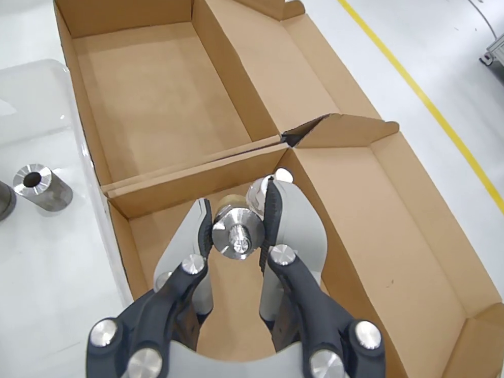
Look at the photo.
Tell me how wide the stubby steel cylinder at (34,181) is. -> about 1.5 in
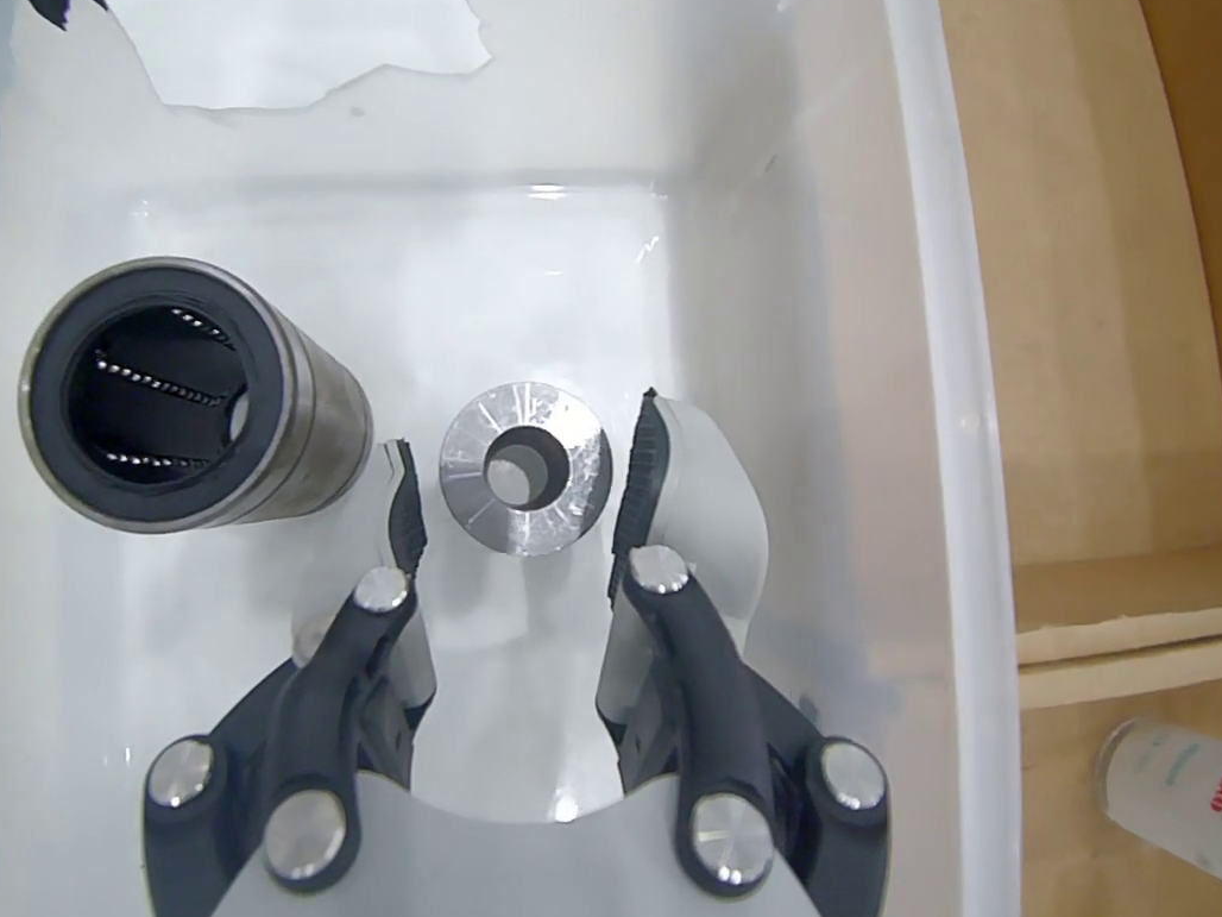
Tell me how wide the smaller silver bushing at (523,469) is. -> about 1.4 in
